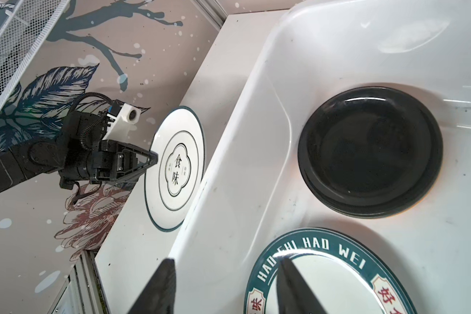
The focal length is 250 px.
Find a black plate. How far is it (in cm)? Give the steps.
Pixel: (369, 151)
Endpoints: (370, 87), (370, 218)
Apparent span = 218 - 87 = 131 px
True span: about 14.6 cm
Depth = focal length * true span / apparent span = 250 * 14.6 / 131 = 27.9 cm
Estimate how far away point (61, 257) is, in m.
0.651
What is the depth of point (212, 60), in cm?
64.0
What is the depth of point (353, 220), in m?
0.288
